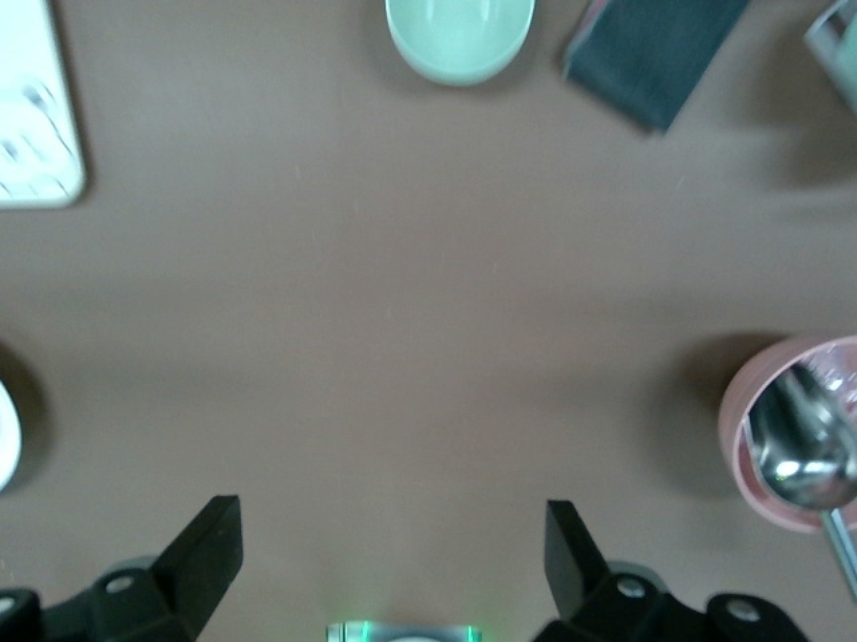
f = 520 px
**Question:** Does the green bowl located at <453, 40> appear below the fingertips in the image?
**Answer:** No.

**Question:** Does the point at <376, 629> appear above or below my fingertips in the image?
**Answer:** The point at <376, 629> appears below the fingertips in the image.

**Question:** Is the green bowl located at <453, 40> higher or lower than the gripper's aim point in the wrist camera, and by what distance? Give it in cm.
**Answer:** A correction of 27.7 centimetres up.

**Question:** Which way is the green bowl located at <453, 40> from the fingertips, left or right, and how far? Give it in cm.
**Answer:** About 3.3 centimetres right, I think.

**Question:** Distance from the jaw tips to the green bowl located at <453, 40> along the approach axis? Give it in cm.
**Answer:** About 33.3 centimetres along the axis.

